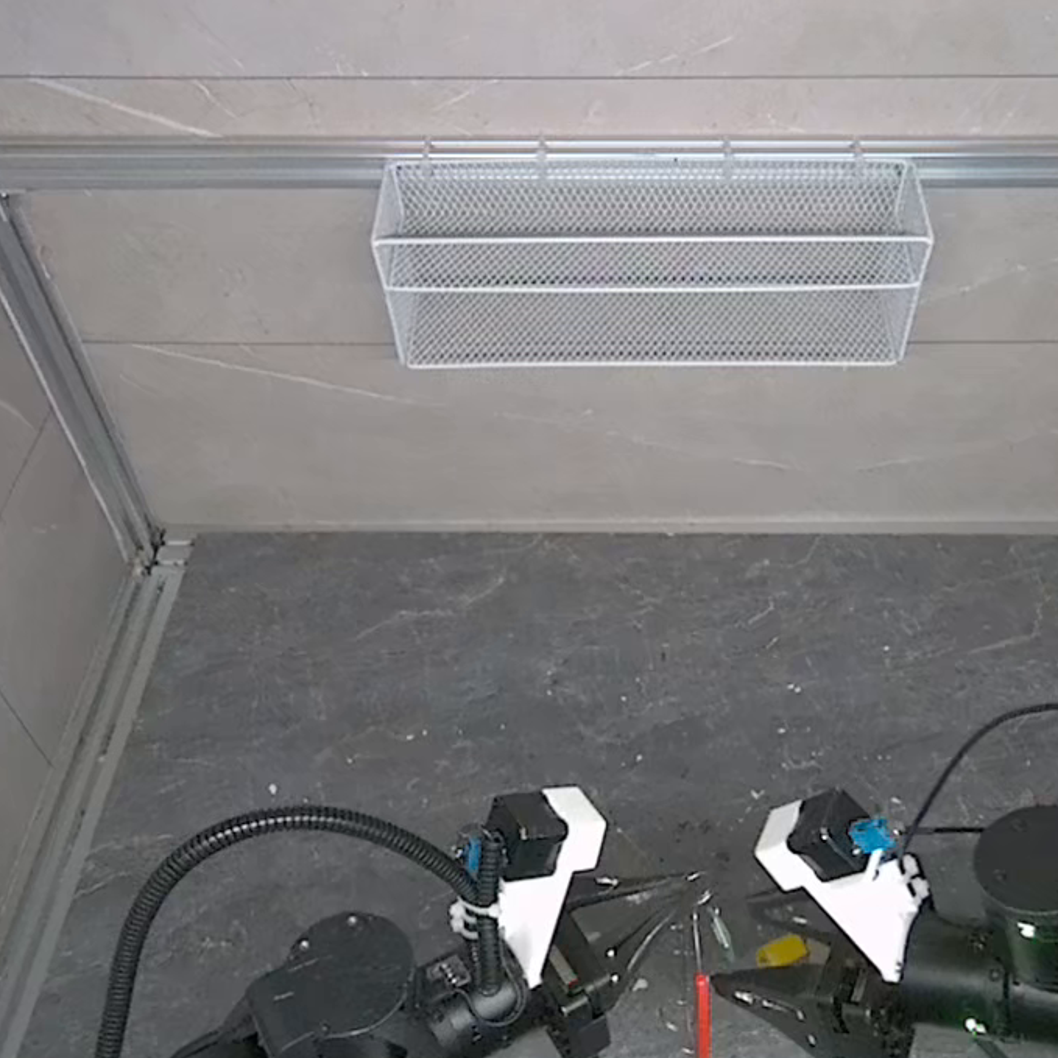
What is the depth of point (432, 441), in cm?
116.8
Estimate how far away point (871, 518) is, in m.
1.26
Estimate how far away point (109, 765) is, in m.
1.06
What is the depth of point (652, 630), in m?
1.15
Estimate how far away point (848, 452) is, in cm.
119.0
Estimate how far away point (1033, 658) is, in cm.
112.5
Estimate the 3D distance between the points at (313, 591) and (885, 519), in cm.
62.4
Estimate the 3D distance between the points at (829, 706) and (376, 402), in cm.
53.9
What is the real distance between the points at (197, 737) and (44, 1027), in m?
0.28
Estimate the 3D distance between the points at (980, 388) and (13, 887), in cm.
102.8
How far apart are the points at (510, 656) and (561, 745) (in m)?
0.12
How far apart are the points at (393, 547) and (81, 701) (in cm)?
35.0
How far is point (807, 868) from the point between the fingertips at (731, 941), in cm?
11.5
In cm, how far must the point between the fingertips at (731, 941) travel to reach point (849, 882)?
12.7
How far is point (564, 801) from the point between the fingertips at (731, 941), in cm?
15.6
